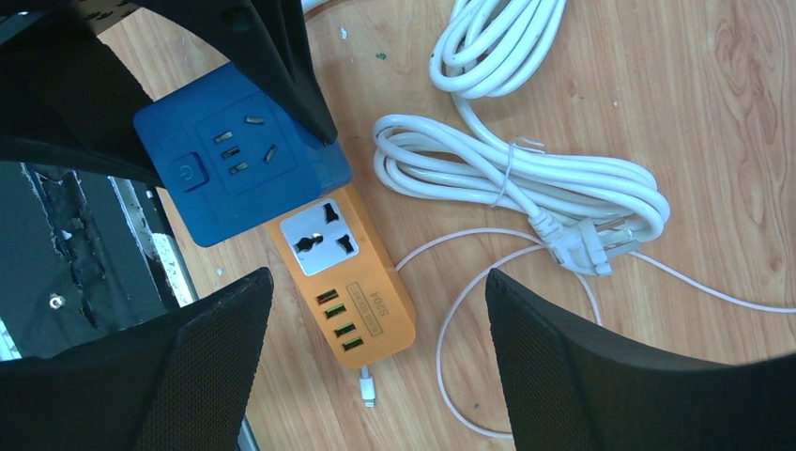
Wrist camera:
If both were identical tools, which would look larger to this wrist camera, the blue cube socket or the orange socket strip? The blue cube socket.
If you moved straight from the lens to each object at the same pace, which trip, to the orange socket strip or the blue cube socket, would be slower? The orange socket strip.
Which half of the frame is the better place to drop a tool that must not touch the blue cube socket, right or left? Right.
